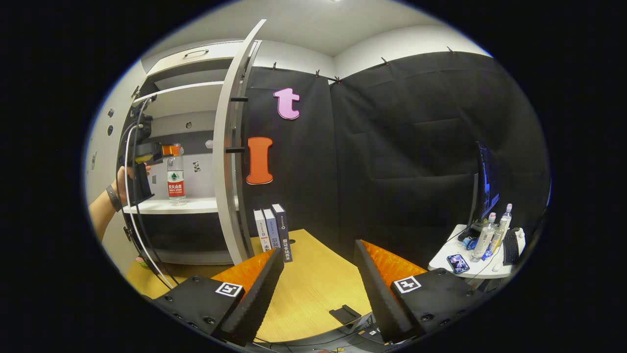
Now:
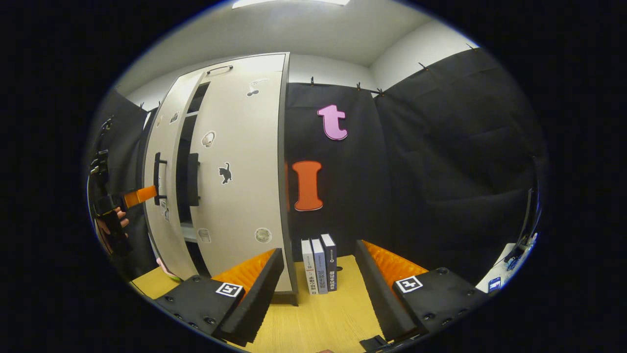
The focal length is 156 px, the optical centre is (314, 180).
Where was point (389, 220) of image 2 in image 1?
[336, 196]
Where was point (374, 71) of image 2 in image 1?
[338, 61]
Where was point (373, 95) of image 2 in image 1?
[329, 82]
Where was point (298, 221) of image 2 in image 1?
[250, 193]
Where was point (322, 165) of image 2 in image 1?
[273, 141]
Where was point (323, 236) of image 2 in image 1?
[274, 206]
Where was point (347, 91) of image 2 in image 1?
[304, 77]
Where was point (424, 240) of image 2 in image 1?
[372, 214]
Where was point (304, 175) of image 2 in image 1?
[256, 150]
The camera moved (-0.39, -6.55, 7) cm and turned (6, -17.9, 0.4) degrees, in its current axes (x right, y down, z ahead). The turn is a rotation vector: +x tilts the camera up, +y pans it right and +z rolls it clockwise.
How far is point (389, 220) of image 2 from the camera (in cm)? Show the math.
Same point in image 1: (336, 196)
Lens distortion: too large to triangulate
Depth by eye ≈ 96.8 cm
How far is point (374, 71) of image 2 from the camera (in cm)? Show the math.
Same point in image 1: (338, 61)
Lens distortion: too large to triangulate
Depth by eye ≈ 154.0 cm
